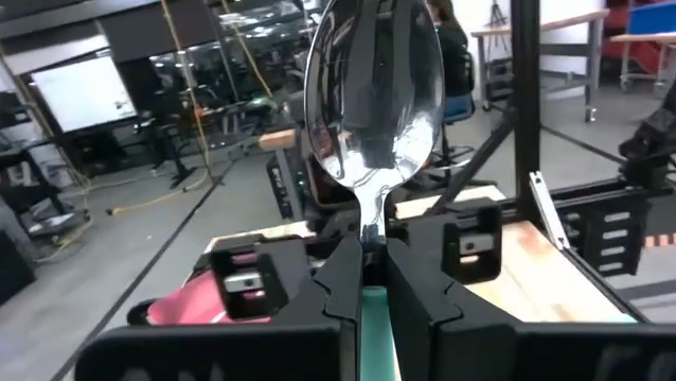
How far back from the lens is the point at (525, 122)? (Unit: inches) approximately 25.0 inches
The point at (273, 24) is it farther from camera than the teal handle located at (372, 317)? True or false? true
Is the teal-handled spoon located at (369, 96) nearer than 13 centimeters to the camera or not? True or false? true
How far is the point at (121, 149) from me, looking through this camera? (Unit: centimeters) approximately 495.1 centimeters
